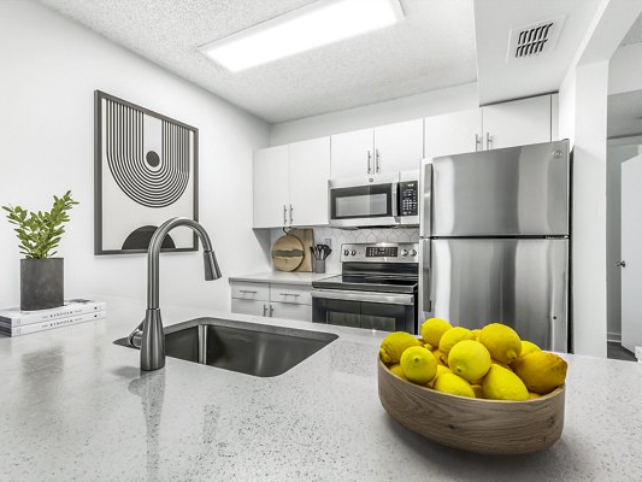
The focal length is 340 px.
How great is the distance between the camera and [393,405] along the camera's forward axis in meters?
0.56

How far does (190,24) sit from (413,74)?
169 cm

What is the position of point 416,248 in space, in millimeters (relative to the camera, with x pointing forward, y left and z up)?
(3036, -825, -68)

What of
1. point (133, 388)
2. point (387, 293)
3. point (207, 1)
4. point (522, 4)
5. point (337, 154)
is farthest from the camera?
point (337, 154)

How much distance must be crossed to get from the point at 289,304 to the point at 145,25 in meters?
2.20

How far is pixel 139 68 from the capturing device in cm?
241

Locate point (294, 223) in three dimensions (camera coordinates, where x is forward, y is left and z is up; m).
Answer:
(3.35, 0.26, 0.17)

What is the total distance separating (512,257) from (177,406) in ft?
6.36

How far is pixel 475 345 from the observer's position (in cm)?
52

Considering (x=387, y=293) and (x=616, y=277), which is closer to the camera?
(x=387, y=293)

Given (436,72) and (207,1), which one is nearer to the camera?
(207,1)

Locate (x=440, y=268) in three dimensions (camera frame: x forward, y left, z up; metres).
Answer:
(2.21, -0.75, -0.17)

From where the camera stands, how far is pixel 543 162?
77.4 inches

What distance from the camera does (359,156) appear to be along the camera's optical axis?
3.07 m

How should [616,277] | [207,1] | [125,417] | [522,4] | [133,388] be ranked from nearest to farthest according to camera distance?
[125,417], [133,388], [522,4], [207,1], [616,277]

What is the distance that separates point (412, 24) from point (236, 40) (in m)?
1.11

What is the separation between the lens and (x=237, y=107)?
3.38 metres

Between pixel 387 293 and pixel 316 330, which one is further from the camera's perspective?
pixel 387 293

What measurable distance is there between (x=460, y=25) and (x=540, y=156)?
96 cm

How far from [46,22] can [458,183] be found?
2554 millimetres

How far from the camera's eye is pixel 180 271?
270cm

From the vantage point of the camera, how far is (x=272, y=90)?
3.03 meters

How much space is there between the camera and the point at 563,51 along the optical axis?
194 centimetres
